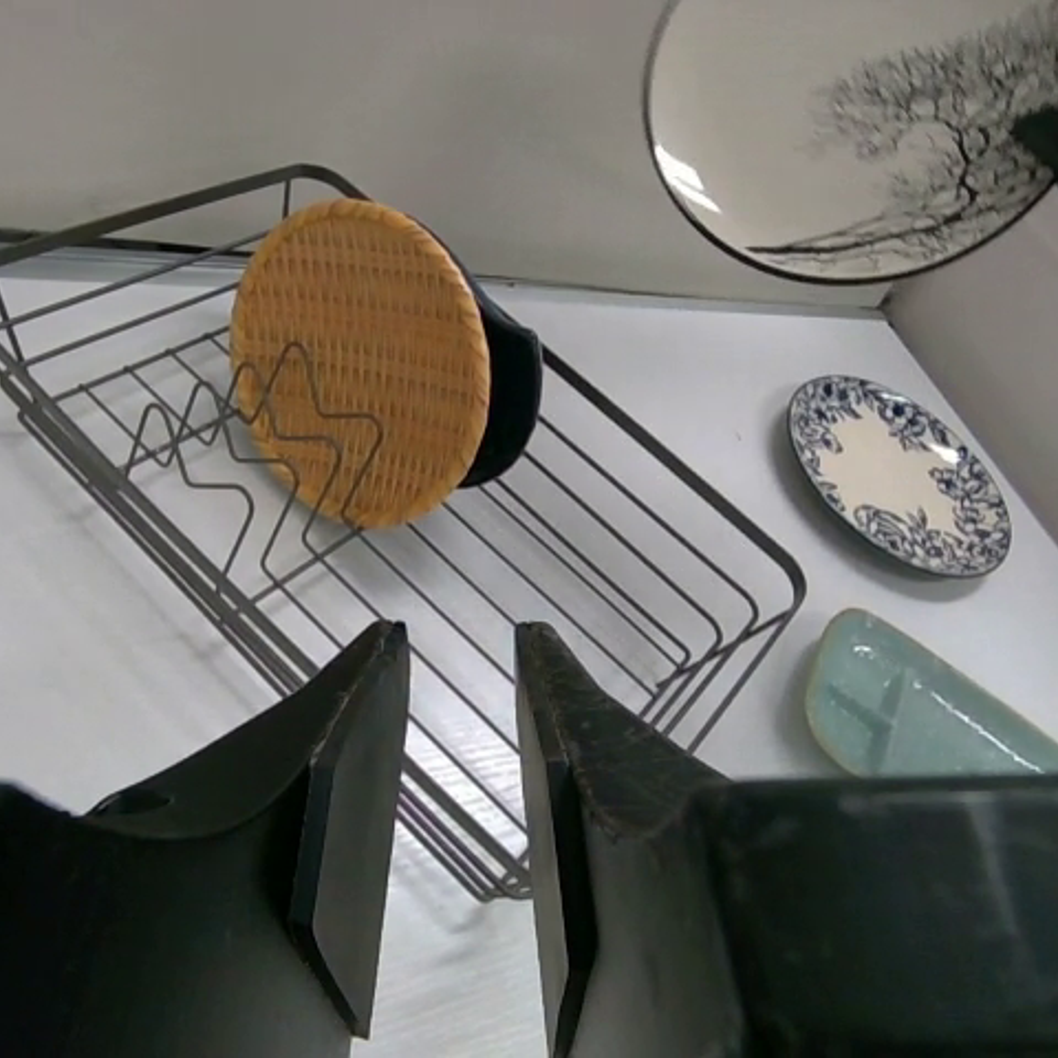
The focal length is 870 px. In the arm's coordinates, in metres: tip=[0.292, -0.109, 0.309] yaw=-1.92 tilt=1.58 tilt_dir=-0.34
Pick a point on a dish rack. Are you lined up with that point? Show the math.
Dish rack: pixel (600, 538)
Going straight down, the gripper lands at: (262, 1000)
Error right in the image ≈ 0.178 m
Error up in the image ≈ 0.292 m
Image right, in the arm's axes = (cos(yaw), sin(yaw)) = (cos(-1.92), sin(-1.92)) = (-0.342, -0.940)
Image up, in the arm's axes = (-sin(yaw), cos(yaw)) = (0.940, -0.342)
Move = error right × image right + error up × image up = 0.178 × (-0.342, -0.940) + 0.292 × (0.940, -0.342) = (0.214, -0.267) m
Goal = tip + move = (0.292, -0.109) + (0.214, -0.267) = (0.506, -0.376) m
Distance to move = √(0.214² + (-0.267)²) = 0.342 m
Lined up (within 0.02 m)? 0.342 ≥ 0.02, so no
